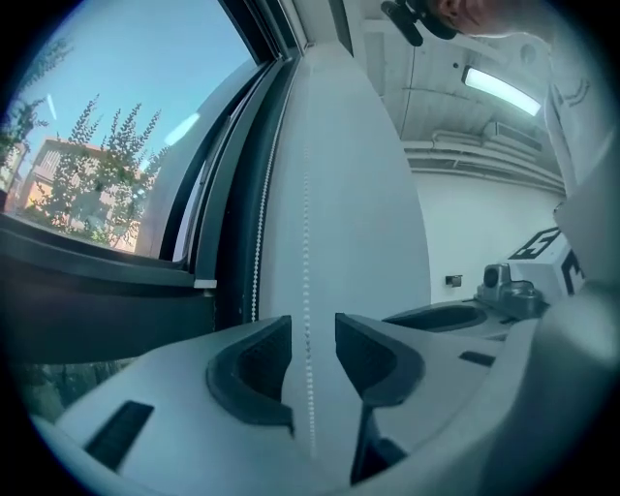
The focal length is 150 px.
**Question:** From the camera's point of view, is pixel [242, 161] more than 50 cm away? Return a boolean.
**Answer:** False

**Question:** please estimate depth for pixel [332, 146]
Report lengths in cm. Number only.
**Answer:** 22.1

**Question:** Pick the farther one: pixel [288, 282] or pixel [201, 286].
**Answer:** pixel [288, 282]

**Question:** camera to pixel [256, 149] distance pls
Report lengths in cm. Number only.
**Answer:** 22.1

**Question:** Estimate depth: pixel [279, 302]. Report lengths in cm. Number only.
**Answer:** 19.1

**Question:** Camera distance of pixel [295, 273]? Report lengths in cm. Number only.
**Answer:** 19.4

